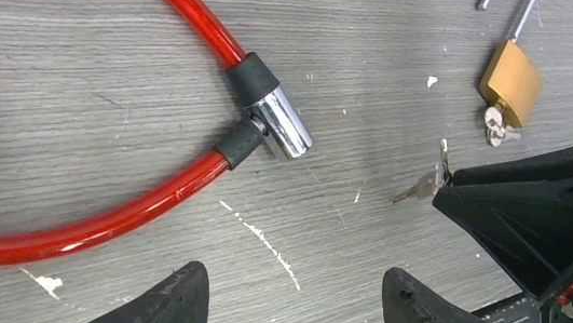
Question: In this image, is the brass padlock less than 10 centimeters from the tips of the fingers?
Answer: no

